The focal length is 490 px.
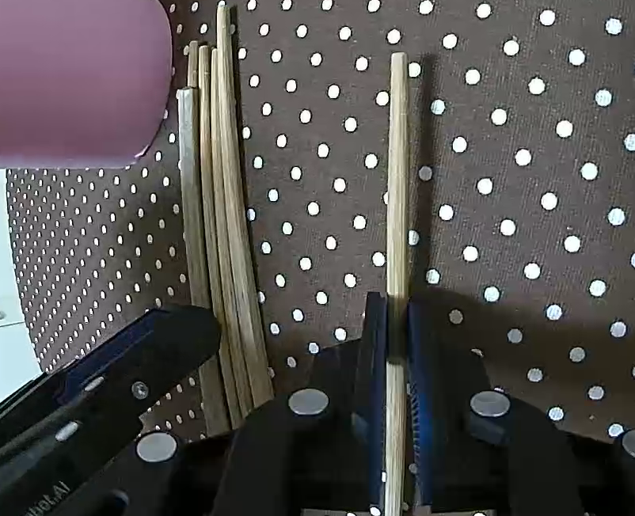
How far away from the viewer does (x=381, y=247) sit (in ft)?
0.427

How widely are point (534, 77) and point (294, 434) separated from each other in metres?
0.091

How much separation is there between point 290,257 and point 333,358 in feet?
0.183

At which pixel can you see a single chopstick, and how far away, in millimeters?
(396, 178), 119 millimeters

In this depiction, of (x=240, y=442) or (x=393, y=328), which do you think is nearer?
(x=240, y=442)

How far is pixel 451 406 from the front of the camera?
0.084 m

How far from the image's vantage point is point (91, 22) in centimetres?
14.8

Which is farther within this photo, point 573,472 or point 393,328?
point 393,328

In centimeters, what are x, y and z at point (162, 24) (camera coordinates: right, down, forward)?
(-6.5, -9.0, 17.3)

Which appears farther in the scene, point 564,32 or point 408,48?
point 408,48

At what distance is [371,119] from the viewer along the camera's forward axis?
0.413ft

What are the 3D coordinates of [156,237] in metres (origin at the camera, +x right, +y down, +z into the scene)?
(-0.067, -0.007, 0.194)

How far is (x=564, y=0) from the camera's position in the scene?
9.0 cm

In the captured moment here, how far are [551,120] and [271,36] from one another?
0.090 metres

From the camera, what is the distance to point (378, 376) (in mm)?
94

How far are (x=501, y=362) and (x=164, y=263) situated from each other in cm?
13.5

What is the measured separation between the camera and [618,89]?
87 millimetres

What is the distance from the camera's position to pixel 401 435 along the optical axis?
0.133 metres
